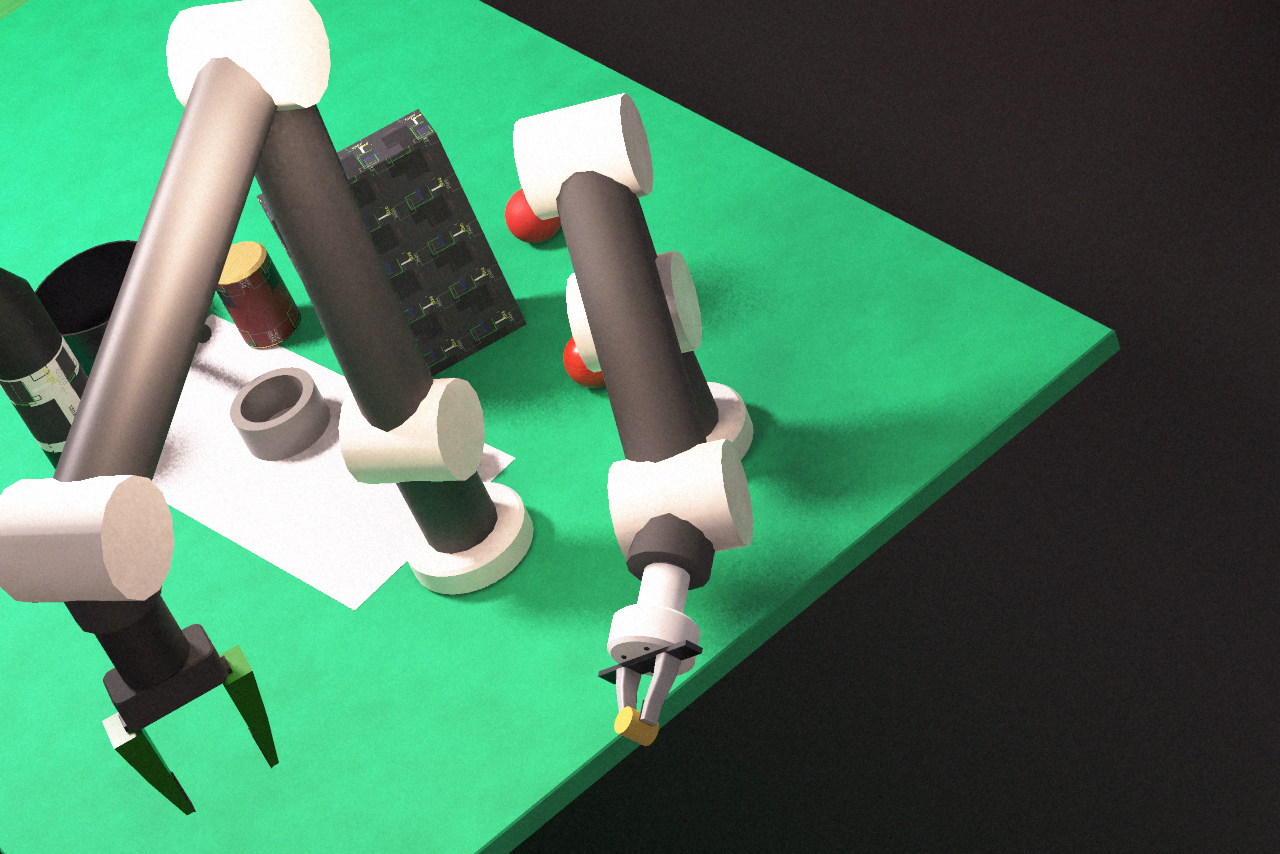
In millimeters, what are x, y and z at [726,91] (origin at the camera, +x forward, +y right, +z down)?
(4518, 145, -563)

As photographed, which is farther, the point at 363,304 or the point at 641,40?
the point at 641,40

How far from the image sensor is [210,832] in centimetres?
262.1

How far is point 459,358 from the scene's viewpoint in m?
3.03

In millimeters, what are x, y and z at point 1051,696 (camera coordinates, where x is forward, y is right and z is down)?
(3332, 509, 333)

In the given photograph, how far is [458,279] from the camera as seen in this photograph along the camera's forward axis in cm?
297.7

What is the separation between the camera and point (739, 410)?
2.76 metres

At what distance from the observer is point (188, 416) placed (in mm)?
3130

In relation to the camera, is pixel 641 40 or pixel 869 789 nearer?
pixel 869 789

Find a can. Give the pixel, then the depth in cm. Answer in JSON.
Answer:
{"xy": [257, 296], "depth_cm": 312.5}

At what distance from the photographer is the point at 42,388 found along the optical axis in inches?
119.29

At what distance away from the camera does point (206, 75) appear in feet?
7.84

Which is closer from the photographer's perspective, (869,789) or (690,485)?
(690,485)

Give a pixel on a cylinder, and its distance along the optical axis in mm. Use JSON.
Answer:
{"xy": [635, 727], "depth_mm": 2365}

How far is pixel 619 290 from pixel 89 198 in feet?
4.15

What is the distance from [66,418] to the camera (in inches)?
120.58

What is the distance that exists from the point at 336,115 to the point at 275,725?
106.9 cm

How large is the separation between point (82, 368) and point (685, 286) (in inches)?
34.81

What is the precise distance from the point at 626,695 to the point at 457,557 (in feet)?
1.28
